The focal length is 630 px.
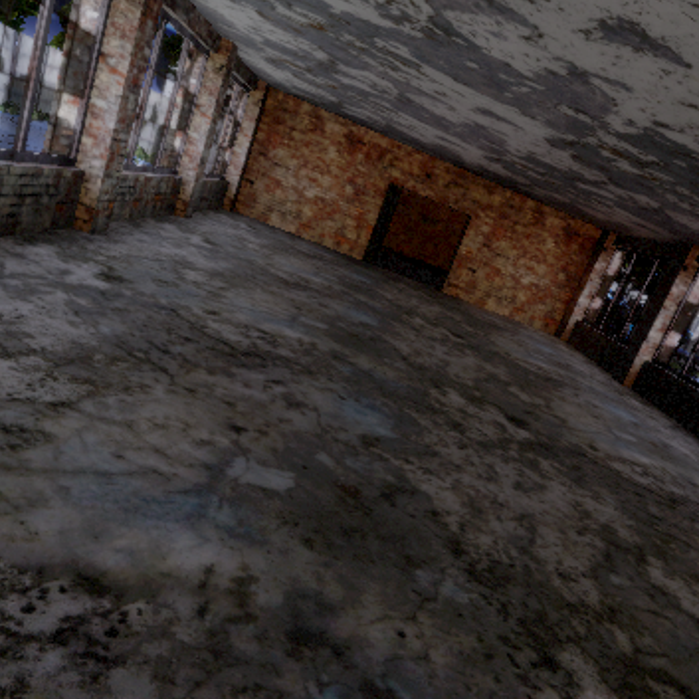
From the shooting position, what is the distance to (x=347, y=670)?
236 cm

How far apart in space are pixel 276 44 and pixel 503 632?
31.7 ft

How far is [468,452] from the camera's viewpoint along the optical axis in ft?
17.6

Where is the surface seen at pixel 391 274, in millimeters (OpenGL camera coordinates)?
(1200, 1949, -17280)

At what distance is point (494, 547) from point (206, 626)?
2.03 m

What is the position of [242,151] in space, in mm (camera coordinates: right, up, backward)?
(-2562, 4847, -16724)

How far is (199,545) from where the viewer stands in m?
2.84

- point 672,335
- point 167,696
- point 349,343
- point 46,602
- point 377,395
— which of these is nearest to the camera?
point 167,696

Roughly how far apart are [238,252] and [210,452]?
25.7 ft

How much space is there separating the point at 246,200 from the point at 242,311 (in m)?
11.0

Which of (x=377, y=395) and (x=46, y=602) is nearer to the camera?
(x=46, y=602)

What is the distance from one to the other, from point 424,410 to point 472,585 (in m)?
2.91

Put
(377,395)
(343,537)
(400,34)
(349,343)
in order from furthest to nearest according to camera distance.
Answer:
(349,343)
(400,34)
(377,395)
(343,537)

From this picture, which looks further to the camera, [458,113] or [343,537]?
[458,113]

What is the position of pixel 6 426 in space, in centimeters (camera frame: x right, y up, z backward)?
(-167, -40, -330)

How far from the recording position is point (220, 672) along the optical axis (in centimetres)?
217

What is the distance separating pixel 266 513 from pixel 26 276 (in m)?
3.66

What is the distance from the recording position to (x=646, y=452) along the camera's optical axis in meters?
7.85

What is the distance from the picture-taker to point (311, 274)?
1194 centimetres

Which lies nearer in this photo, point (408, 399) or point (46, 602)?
point (46, 602)

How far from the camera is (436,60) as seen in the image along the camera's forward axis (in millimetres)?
6966

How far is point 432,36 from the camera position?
6.16 meters

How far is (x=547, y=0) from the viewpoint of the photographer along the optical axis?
13.8 feet
